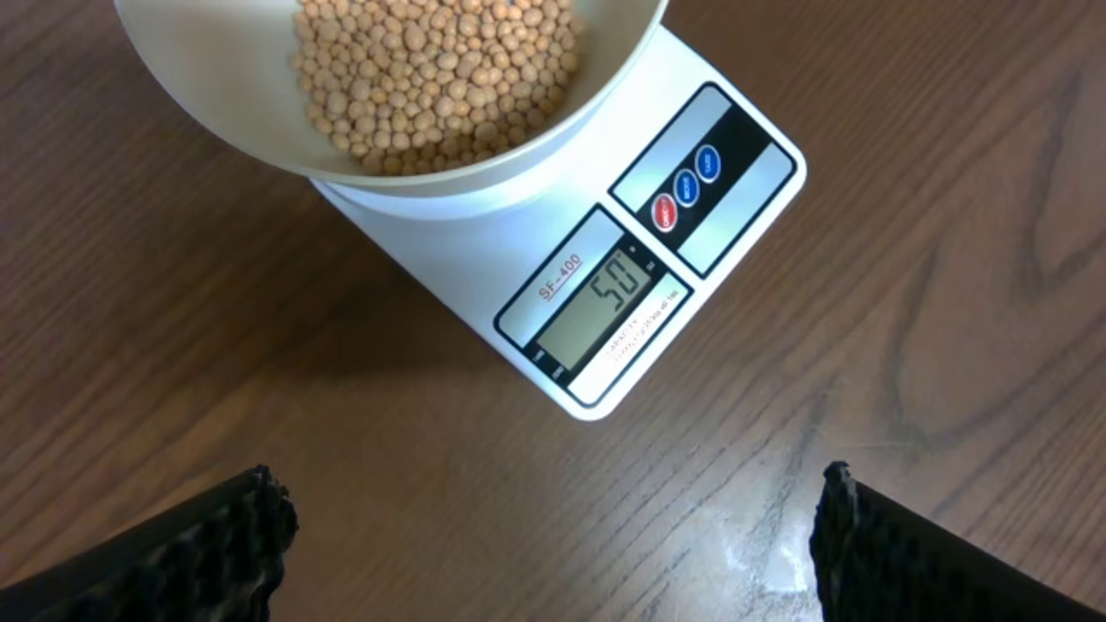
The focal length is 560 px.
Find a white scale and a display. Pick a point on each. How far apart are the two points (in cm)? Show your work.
White scale: at (578, 275), depth ≈ 23.7 cm
Display: at (605, 299), depth ≈ 23.8 cm
Offset in the image plane ≈ 1.5 cm
Depth offset = 23.8 - 23.7 = 0.1 cm
Straight-line distance = √(offset in the image plane² + depth offset²) = √(1.5² + 0.1²) = 1.5 cm
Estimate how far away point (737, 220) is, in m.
0.246
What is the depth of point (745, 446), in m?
0.248
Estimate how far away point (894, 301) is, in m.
0.256
